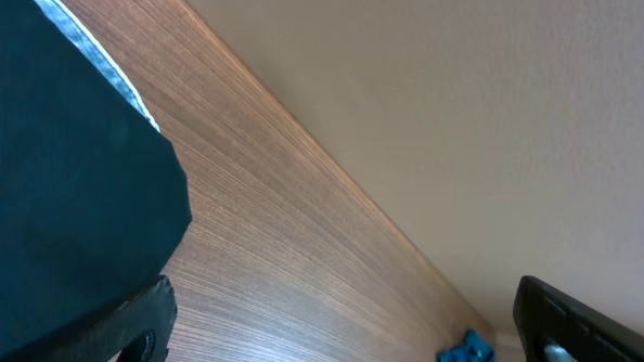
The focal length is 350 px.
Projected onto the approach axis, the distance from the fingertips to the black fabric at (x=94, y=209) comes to 8.2 cm.
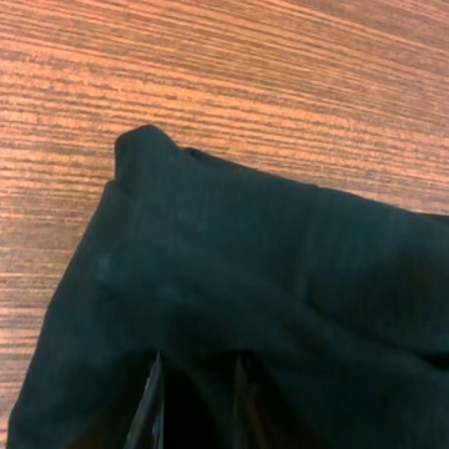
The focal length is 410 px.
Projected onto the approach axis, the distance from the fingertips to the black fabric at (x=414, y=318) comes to 3.7 cm.
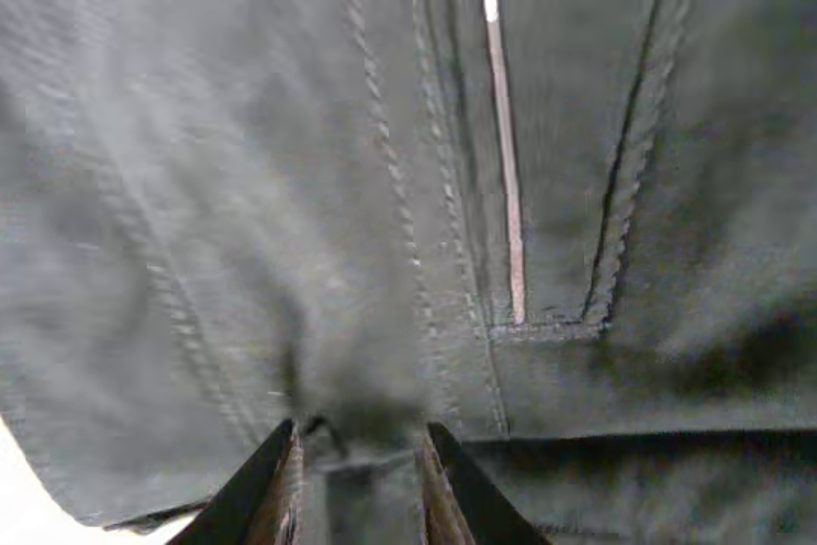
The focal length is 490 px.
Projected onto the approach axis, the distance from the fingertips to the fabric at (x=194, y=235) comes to 2.7 cm.
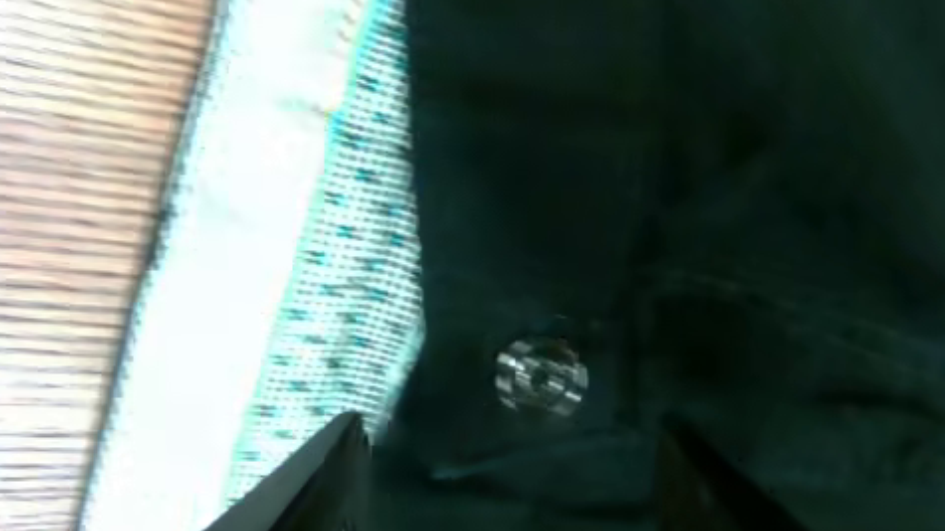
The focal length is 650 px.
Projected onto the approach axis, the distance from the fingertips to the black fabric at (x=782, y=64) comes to 5.5 cm.
